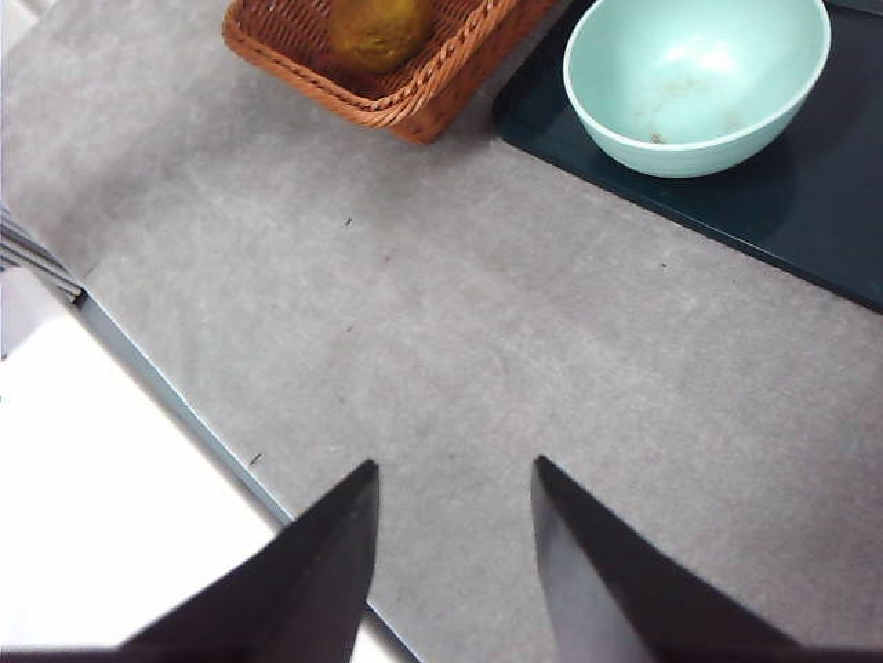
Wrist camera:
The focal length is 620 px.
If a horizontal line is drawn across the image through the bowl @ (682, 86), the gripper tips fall below it.
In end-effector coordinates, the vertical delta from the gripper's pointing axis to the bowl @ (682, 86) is 0.072 metres up.
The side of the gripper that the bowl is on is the right.
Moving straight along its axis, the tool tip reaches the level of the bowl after 0.277 metres.
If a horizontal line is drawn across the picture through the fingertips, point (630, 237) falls above it.
